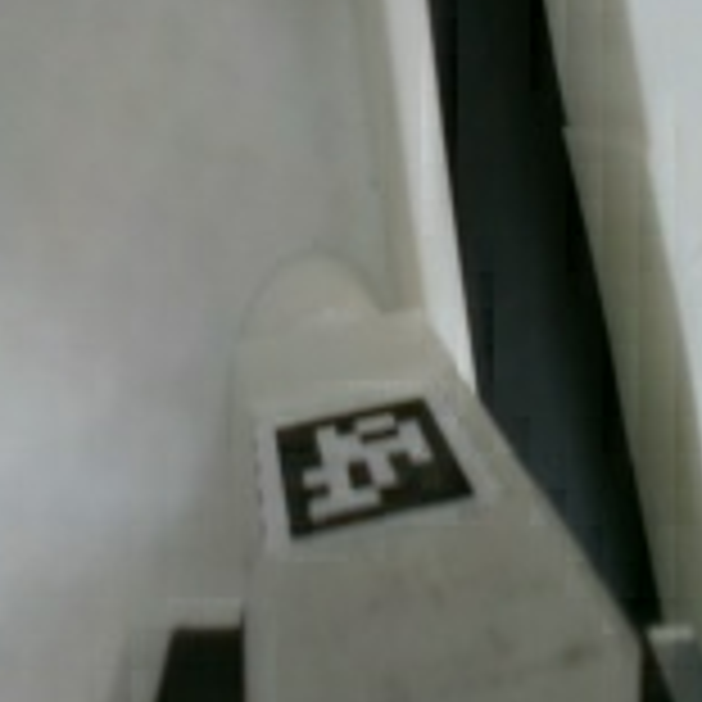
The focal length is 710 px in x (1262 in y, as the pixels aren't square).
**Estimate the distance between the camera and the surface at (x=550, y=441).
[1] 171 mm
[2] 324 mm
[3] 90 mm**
1

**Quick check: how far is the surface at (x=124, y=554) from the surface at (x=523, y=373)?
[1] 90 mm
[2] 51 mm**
1

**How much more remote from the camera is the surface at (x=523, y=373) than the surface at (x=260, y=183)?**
25 mm

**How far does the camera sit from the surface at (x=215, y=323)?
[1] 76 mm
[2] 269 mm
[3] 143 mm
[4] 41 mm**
3

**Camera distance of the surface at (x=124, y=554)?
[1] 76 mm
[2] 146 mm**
2

